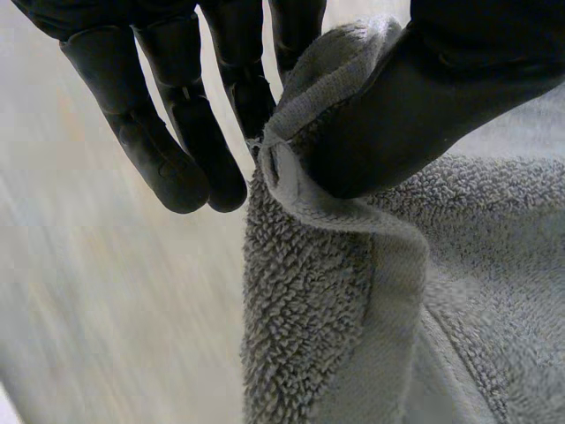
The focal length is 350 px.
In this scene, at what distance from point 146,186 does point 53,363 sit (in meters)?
0.271

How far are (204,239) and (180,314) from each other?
0.116 metres

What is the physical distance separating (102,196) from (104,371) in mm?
247

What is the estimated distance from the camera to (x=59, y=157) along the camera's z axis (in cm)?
49.7

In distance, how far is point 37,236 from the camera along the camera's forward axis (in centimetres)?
47.8

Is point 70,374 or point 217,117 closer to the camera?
point 70,374

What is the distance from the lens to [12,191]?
0.478 m

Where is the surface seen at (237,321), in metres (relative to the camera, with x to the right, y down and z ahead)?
(-0.071, 0.164, 0.529)

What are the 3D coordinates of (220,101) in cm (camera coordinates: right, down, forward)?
(-10.3, -18.6, 56.6)

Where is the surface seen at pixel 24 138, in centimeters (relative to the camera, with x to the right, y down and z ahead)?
(-36.9, -10.9, 48.9)

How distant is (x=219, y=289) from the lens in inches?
20.83

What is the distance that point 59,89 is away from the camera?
0.508 meters

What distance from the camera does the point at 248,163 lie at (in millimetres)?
565

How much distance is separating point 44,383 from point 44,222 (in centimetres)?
21.8

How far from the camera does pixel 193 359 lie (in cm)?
50.7

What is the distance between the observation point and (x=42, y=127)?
1.628 feet

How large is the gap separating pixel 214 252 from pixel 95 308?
0.183m

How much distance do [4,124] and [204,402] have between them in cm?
48.9

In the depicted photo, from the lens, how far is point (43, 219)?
1.583 ft
